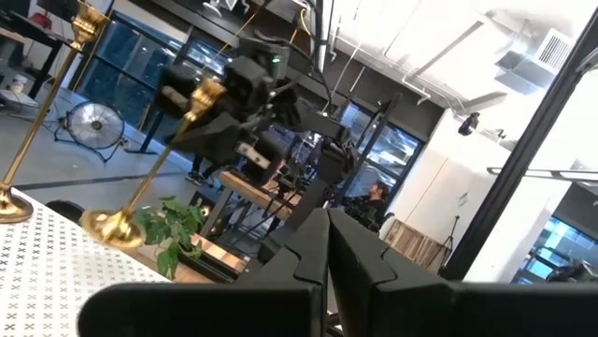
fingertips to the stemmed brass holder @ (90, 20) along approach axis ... 252 millimetres
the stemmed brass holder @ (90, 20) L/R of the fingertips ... Left
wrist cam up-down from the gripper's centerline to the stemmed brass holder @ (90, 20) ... Up 97 millimetres
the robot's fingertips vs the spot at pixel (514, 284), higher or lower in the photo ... Higher
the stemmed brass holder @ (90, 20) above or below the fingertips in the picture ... Above
